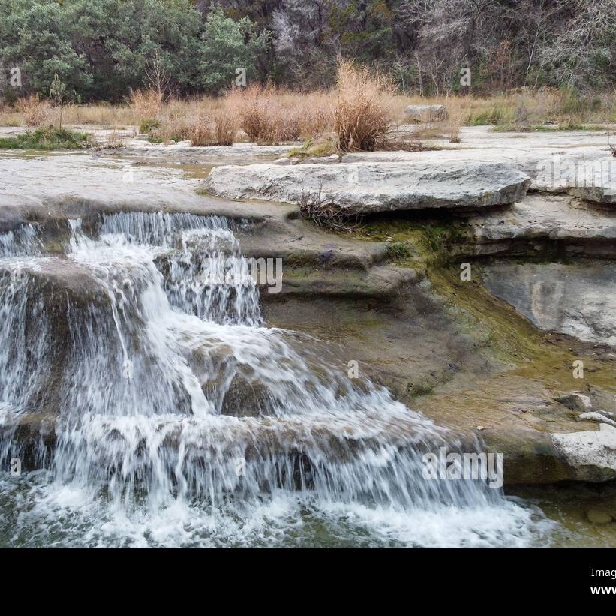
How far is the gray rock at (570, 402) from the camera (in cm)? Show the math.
Opposite edges: (552, 398), (592, 406)
Real span ≈ 24.6 cm
Span in pixels = √((592 − 552)² + (406 − 398)²) = 41 px
Focal length ≈ 600 px
Depth = focal length × real span / span in pixels = 600 × 24.6 / 41 = 360.0 cm
